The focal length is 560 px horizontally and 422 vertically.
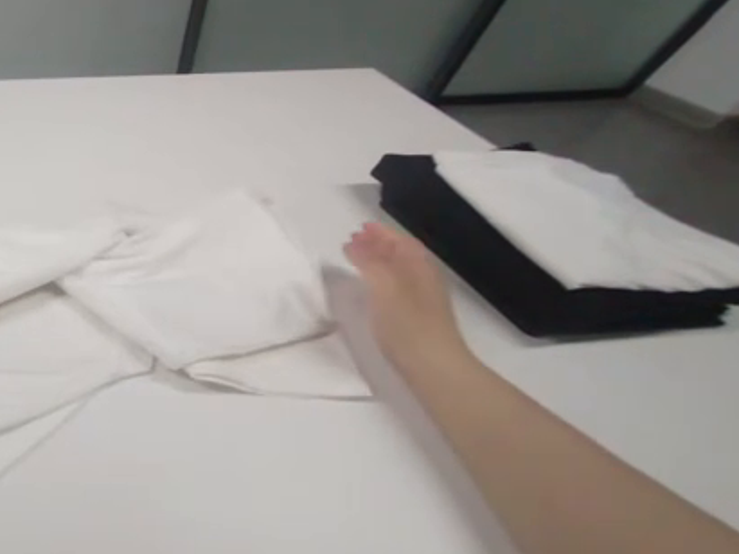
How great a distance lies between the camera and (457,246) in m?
0.639

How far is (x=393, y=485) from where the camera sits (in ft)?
1.394

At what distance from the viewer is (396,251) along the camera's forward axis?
50.9 centimetres

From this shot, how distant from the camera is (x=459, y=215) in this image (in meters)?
0.640

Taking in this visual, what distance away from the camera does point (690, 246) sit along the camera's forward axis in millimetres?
640

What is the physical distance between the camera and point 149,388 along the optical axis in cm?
39.4

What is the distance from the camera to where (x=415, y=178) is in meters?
0.671

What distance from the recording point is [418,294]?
0.480 meters

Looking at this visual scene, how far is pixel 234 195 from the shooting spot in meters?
0.578
